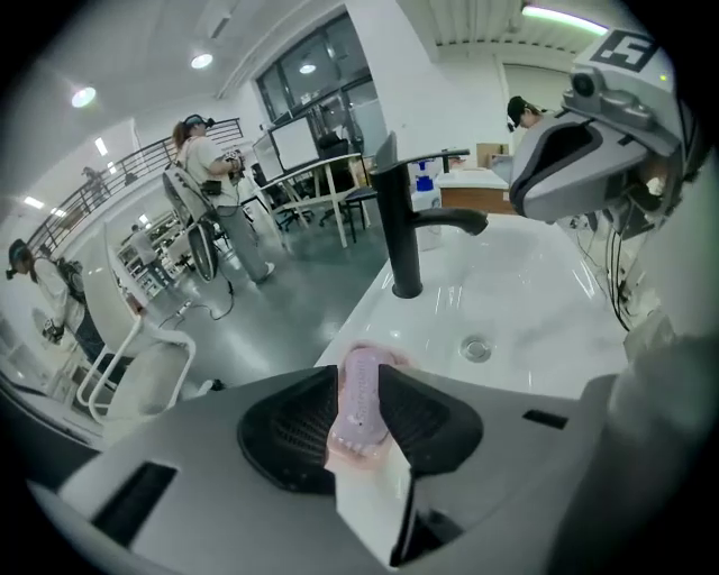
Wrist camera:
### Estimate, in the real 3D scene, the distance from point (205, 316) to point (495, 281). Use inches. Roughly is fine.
81 in

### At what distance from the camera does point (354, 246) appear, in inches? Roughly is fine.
60 in

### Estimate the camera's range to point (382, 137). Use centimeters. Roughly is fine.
308 cm

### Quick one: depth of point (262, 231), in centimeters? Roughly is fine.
300 cm

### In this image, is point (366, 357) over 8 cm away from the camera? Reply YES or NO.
YES

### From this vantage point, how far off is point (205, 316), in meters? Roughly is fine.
1.29 m

